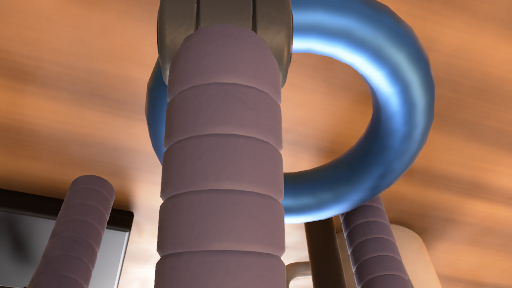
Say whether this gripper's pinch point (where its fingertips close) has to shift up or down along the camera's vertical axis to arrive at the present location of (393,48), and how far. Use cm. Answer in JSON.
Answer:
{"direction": "up", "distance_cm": 2.1}

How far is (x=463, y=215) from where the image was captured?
340 millimetres

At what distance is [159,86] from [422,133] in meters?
0.067

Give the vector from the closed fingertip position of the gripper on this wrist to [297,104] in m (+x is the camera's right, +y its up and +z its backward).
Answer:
(0.032, 0.022, -0.138)

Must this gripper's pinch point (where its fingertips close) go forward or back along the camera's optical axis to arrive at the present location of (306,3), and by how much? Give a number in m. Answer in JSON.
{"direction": "back", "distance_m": 0.034}

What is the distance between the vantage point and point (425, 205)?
13.06 inches

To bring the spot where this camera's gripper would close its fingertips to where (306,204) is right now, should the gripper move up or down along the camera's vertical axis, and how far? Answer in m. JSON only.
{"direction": "down", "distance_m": 0.018}

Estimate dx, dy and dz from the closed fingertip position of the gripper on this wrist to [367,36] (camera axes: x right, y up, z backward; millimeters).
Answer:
(32, 23, 31)

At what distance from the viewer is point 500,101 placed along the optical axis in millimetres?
274

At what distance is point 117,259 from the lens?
33.0 cm

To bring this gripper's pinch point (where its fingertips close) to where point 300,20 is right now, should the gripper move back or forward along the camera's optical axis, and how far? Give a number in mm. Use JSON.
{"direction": "back", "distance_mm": 34}

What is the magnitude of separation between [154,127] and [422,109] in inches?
2.60

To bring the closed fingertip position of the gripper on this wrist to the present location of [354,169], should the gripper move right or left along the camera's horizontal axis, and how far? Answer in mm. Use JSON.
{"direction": "right", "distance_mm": 36}

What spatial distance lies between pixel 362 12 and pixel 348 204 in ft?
0.191

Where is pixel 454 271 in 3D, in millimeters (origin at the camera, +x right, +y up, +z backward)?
(162, -104, -386)

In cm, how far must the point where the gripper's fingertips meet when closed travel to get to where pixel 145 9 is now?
12.6

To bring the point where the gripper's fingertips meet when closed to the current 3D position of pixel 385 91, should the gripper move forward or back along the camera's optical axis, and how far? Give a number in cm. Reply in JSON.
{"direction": "back", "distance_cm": 2.0}

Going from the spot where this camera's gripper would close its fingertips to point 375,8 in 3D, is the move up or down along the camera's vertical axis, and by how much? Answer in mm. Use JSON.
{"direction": "up", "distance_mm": 29}

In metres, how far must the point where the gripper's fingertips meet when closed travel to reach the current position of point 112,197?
0.043

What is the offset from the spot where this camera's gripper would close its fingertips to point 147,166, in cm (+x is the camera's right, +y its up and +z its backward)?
(-6.0, -1.5, -16.6)
